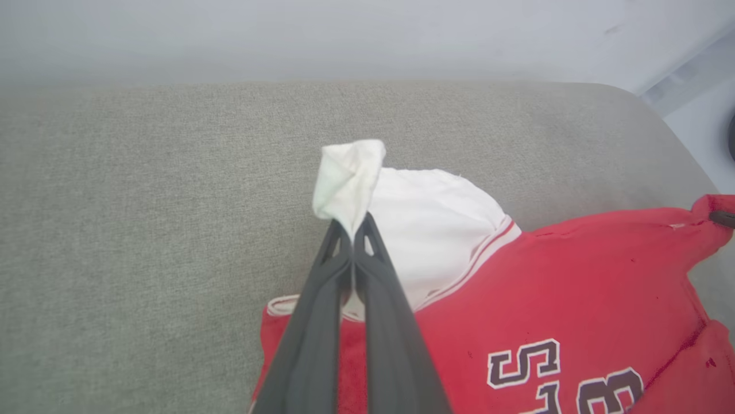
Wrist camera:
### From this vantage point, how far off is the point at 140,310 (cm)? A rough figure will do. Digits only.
17

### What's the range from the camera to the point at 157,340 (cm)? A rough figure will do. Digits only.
17

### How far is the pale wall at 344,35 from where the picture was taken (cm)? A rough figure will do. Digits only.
44

